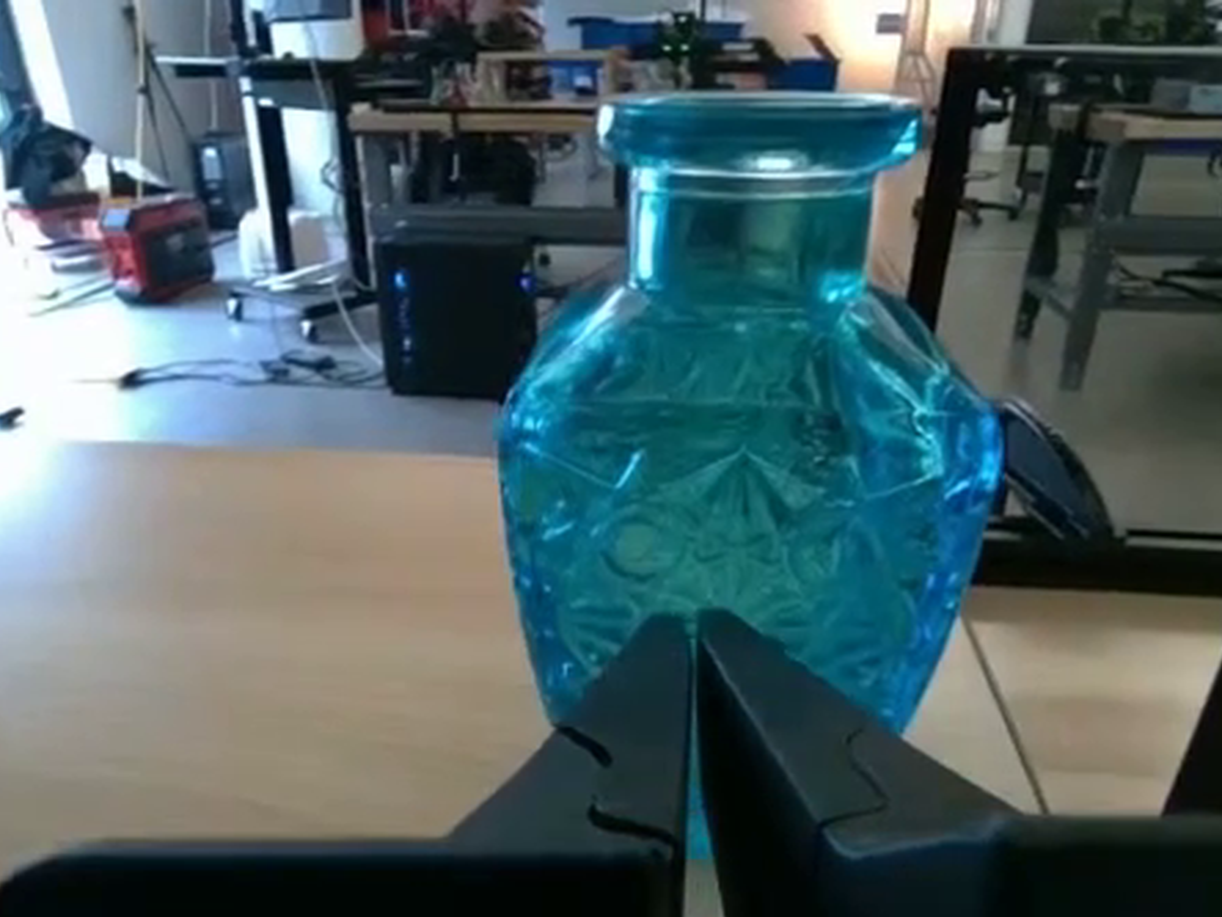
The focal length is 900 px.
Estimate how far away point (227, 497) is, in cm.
30.4
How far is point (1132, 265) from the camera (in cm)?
347.5
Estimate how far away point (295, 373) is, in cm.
326.2
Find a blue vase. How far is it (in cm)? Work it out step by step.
Location: (755, 441)
Endpoints: (511, 400), (993, 415)
Size in pixels = √((993 - 511)² + (415 - 400)²) = 482 px
Physical size ≈ 7.0 cm
Depth = focal length × physical size / size in pixels = 900 × 7.0 / 482 = 13.1 cm
